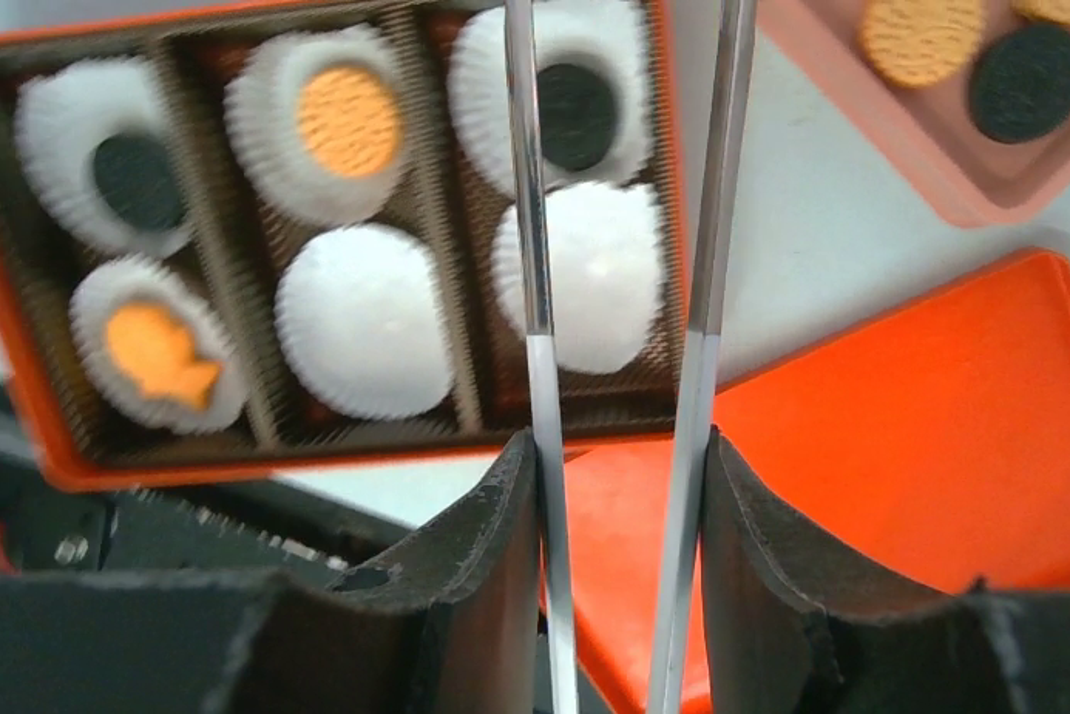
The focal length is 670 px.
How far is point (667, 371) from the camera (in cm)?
33.8
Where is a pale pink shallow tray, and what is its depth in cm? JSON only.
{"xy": [988, 181], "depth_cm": 29.5}
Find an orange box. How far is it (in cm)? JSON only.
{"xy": [79, 470], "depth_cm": 33.0}
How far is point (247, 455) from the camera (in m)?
0.329
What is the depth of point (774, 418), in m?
0.356
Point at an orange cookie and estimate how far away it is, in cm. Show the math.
Position in the image: (919, 34)
Opposite edges: (862, 44), (979, 44)
Apparent span = 979 - 862 = 117 px
Real span ≈ 4.8 cm
Depth = focal length × real span / apparent span = 670 × 4.8 / 117 = 27.5 cm
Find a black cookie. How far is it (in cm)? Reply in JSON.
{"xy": [1029, 73], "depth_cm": 27.4}
